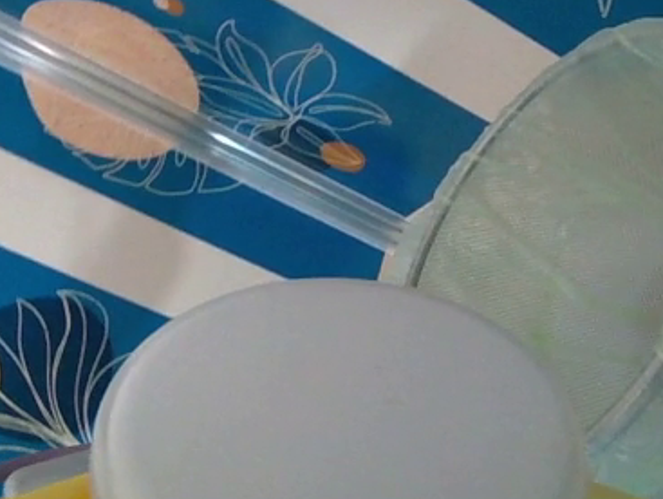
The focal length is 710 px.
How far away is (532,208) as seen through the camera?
492 mm

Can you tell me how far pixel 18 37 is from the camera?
0.843 m

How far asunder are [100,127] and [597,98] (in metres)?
0.642

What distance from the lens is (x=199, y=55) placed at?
804 mm

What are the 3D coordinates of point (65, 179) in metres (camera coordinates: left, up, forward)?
(0.319, 0.084, 0.845)

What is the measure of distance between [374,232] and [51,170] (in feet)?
1.411

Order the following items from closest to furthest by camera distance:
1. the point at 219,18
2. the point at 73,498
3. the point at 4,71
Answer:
the point at 73,498 → the point at 219,18 → the point at 4,71

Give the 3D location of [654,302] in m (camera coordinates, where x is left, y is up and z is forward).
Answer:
(-0.236, -0.039, 0.520)

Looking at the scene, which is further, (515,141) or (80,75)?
(80,75)

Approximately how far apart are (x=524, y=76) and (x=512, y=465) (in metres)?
0.680

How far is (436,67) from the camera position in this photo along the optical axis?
716 mm

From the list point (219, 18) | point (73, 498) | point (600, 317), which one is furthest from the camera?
point (219, 18)

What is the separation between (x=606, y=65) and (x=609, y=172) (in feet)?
0.293

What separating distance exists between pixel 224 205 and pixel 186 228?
0.062m

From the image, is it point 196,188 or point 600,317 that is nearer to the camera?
point 600,317

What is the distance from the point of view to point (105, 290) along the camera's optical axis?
82.8 centimetres

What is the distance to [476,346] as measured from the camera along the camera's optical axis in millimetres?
76

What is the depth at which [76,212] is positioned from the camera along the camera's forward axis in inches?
33.05

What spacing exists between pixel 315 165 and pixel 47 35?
1.204ft

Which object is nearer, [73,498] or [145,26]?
[73,498]

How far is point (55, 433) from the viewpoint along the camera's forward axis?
0.761 meters

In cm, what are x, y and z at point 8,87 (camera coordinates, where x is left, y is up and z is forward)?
(39.2, 19.6, 84.6)

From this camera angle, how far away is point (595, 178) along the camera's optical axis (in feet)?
1.554
